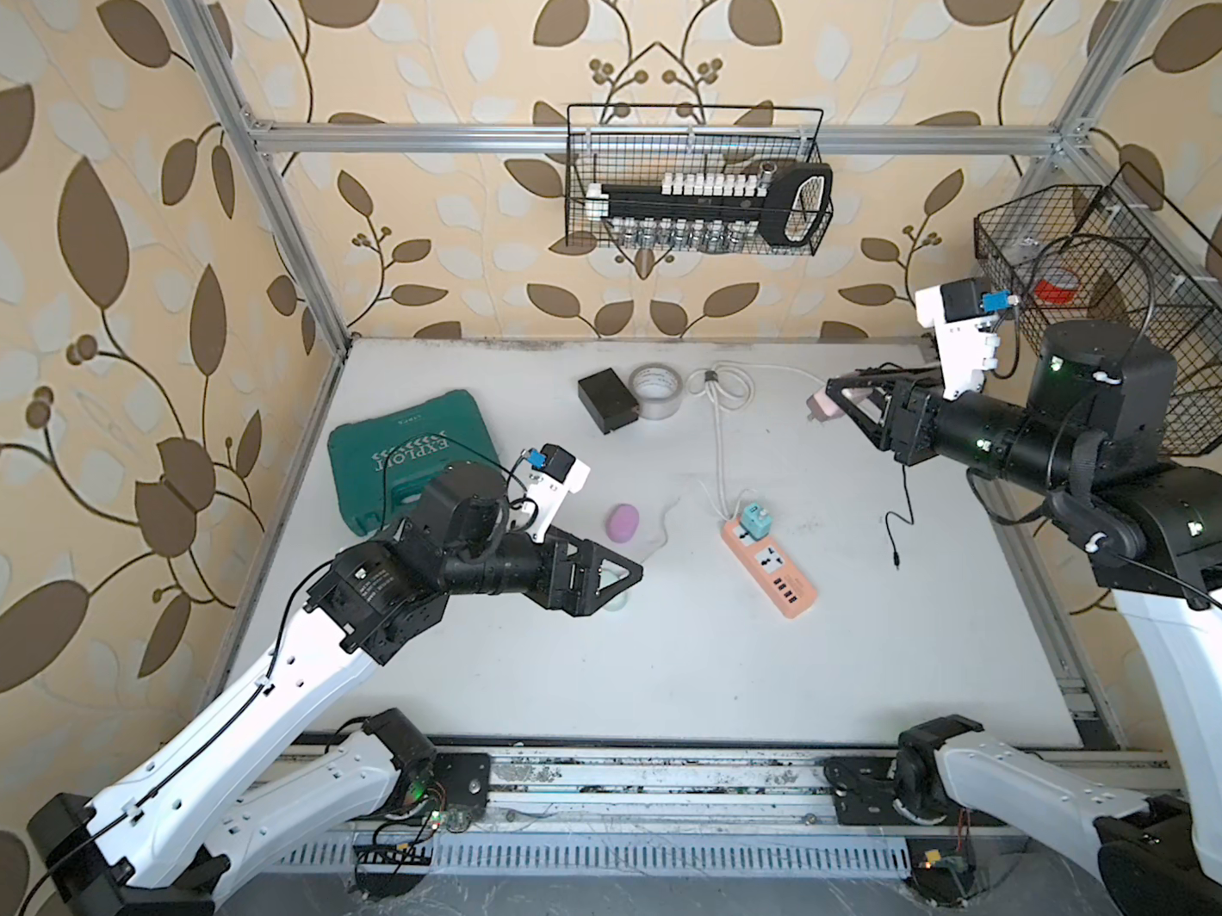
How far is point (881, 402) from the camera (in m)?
0.58
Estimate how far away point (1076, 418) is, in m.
0.41
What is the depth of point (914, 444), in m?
0.49
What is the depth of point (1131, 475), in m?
0.42
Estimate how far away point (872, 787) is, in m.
0.73
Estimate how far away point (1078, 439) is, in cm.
40.9
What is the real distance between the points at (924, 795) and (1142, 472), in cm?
44.0
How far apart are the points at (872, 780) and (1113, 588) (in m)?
0.48
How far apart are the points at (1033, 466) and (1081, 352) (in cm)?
9.2
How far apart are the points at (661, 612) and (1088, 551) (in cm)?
57.9
